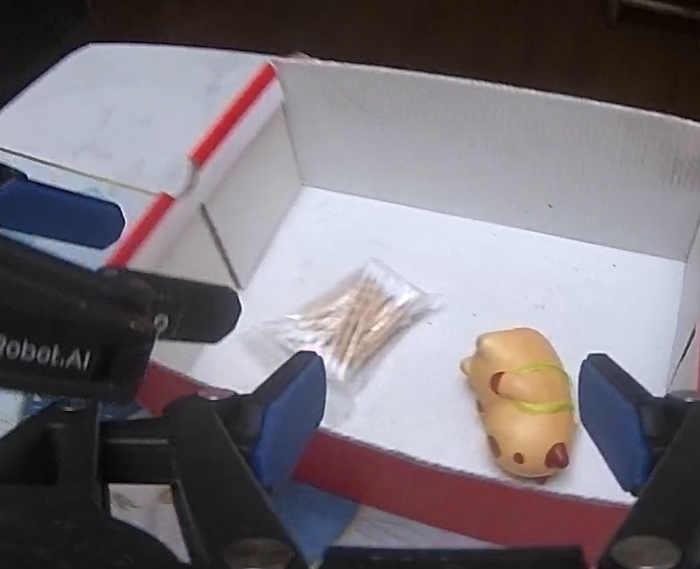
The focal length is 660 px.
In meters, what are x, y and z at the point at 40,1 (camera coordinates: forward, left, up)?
(2.134, 1.219, 1.014)

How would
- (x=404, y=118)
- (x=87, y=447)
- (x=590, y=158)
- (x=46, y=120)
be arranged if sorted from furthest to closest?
(x=46, y=120), (x=404, y=118), (x=590, y=158), (x=87, y=447)

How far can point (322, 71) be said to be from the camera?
0.382 metres

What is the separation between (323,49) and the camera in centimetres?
187.9

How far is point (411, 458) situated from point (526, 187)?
215 millimetres

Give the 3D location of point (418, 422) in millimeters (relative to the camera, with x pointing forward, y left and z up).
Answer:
(345, -35, -74)

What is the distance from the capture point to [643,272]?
0.375 meters

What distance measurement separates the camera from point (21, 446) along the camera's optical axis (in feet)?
0.266

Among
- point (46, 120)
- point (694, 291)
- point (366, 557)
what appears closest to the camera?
point (366, 557)

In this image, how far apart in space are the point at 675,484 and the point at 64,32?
2.702m

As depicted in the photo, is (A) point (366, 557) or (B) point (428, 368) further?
(B) point (428, 368)

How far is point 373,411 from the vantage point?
353mm

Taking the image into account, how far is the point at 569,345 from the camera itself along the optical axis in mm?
357

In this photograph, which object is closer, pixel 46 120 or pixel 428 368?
pixel 428 368

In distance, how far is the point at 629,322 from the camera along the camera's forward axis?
0.357 m

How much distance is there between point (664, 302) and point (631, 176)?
80 mm

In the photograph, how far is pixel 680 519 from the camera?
0.060 metres

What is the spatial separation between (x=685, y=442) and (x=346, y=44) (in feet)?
6.367

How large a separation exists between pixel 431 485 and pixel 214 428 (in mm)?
174

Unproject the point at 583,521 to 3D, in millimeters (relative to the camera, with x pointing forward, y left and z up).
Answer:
(222, -83, -90)

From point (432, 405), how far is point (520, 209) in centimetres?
13.5

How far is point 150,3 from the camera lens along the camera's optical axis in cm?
228.5

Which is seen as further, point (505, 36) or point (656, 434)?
point (505, 36)
